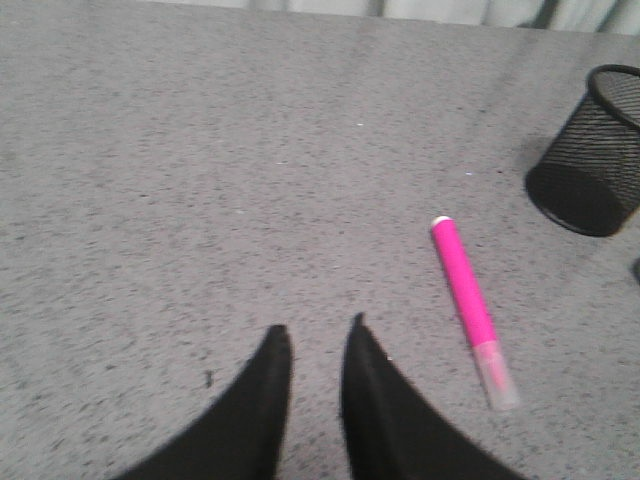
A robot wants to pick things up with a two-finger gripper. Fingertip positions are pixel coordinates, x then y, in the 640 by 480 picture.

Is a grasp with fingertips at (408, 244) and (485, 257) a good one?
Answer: Yes

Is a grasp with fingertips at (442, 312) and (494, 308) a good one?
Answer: Yes

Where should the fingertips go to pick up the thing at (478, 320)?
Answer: [[438, 303], [492, 302]]

